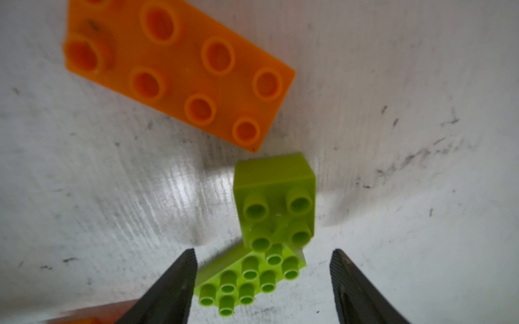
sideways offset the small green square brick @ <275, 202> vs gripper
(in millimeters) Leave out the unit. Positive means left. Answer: -5
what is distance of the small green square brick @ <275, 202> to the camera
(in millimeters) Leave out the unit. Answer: 71
